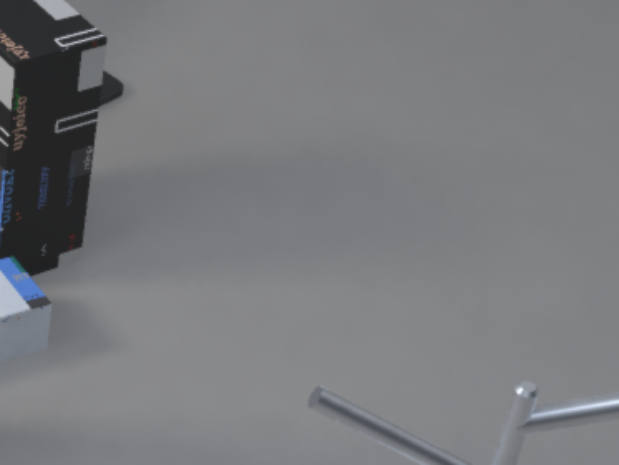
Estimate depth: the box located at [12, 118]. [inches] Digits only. 45.8
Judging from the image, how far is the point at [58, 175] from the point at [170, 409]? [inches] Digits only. 6.4
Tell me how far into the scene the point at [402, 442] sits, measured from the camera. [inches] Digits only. 35.3
